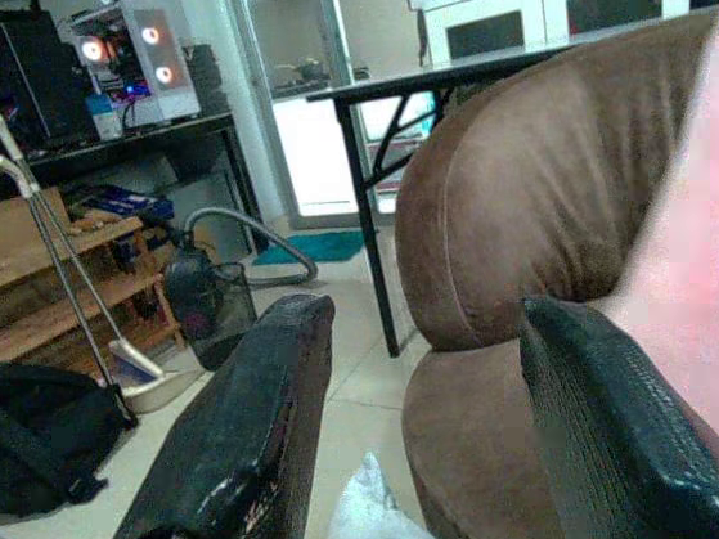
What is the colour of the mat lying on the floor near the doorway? Teal green
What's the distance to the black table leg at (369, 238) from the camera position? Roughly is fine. 126 cm
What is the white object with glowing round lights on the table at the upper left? A computer case
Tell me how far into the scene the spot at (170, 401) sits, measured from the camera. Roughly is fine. 139 cm
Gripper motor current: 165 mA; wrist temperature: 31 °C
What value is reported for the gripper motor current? The gripper motor current is reported as 165 mA.
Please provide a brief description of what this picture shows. The picture shows an indoor room with padded brown furniture, black tables, a wooden rack, a computer case with glowing fans and a black bag on a tiled floor, viewed between two black gripper fingers.
